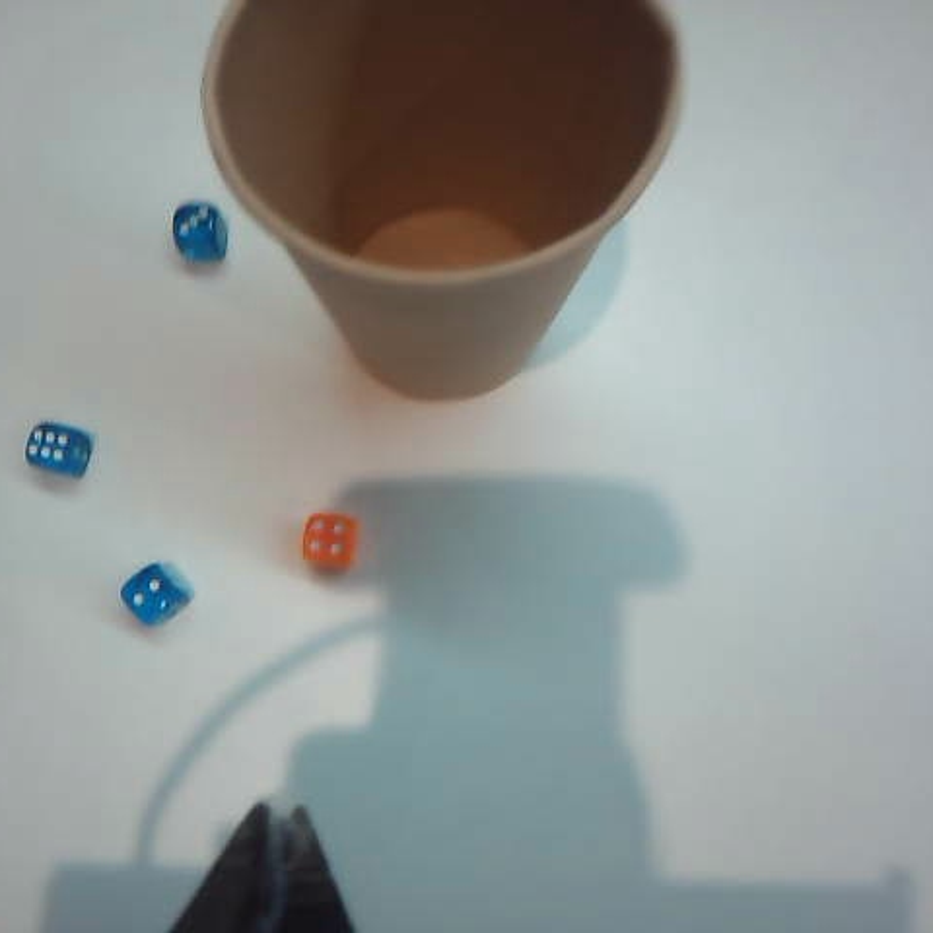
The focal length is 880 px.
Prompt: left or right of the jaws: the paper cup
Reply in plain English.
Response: Right for the paper cup.

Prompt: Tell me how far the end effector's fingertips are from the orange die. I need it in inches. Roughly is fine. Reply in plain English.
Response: About 4 in straight-line.

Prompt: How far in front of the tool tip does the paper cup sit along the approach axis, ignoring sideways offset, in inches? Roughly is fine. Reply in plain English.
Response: That'd be 6 in.

